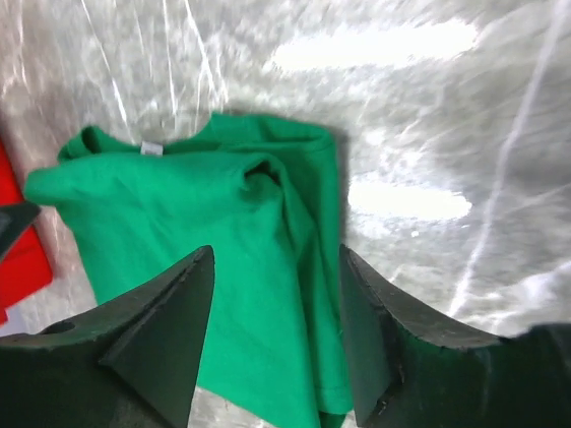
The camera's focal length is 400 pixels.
In this image, the depth of the point at x=320, y=417 is roughly 242mm.
In this image, the depth of the point at x=490, y=34 is roughly 144mm.
In this image, the depth of the point at x=373, y=193 is roughly 199mm.
In this image, the depth of the point at x=350, y=16 is roughly 171mm.
In this image, the depth of the point at x=398, y=415 is roughly 67mm.
In this image, the depth of the point at x=296, y=116 is roughly 207mm.
From the viewpoint of this photo, the point at x=239, y=296 is 241mm away.
